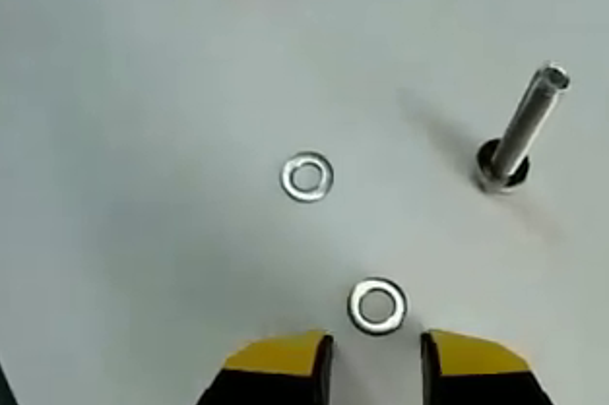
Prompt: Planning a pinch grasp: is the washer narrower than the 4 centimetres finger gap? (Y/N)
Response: Y

